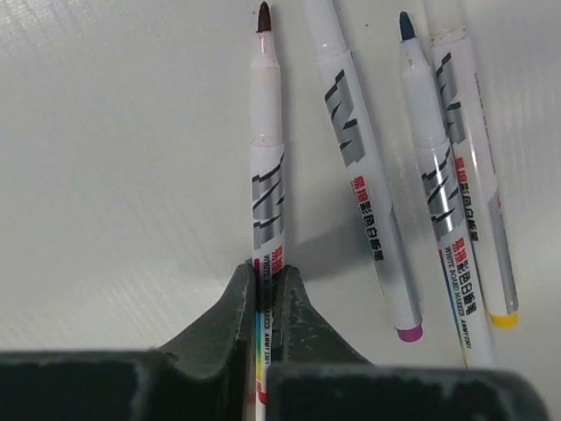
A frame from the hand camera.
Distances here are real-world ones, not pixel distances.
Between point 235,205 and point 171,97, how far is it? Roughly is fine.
4 cm
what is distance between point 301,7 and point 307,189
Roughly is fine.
5 cm
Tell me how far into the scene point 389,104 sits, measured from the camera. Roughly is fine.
12 cm
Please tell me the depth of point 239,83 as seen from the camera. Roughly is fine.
12 cm
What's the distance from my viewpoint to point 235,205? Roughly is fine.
14 cm
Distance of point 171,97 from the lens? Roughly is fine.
12 cm
